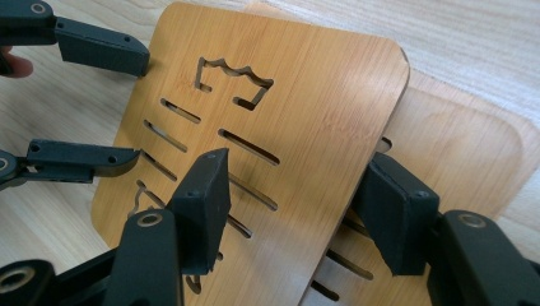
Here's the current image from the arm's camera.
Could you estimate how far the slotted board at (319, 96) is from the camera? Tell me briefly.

Depth: 89 millimeters.

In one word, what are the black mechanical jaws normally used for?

Gripping

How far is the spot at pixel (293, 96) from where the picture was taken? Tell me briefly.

The depth is 93 millimeters.

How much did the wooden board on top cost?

I can't tell its price from the photo.

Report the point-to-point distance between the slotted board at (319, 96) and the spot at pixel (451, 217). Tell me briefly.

That's roughly 49 millimeters.

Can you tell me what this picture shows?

Black gripper jaws are around a slotted wooden board with a crown-like cutout, which lies over another slotted wooden board on a pale wood-grain surface.

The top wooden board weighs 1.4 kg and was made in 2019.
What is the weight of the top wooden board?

1.4 kg

